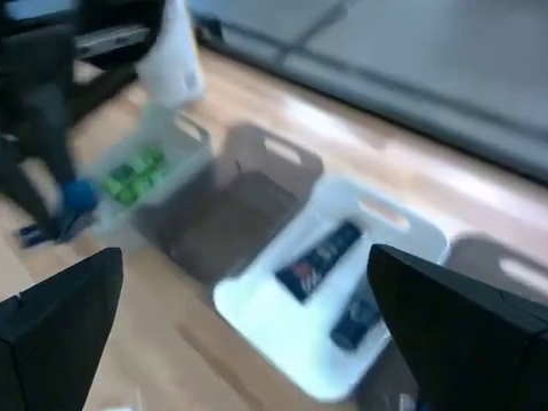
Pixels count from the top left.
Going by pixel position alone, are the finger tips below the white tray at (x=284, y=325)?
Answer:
No.
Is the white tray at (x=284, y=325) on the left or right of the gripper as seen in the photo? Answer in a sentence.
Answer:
With the gripper as reference, the white tray at (x=284, y=325) sits to the right.
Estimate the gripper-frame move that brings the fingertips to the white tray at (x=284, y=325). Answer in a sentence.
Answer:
The hand-frame displacement from the fingertips to the white tray at (x=284, y=325) is 57 mm right, 202 mm down and 228 mm forward.
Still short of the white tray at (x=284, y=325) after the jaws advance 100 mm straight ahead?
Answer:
Yes
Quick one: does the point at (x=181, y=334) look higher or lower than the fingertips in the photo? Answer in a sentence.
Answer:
In the photo, the point at (x=181, y=334) appears lower than the fingertips.
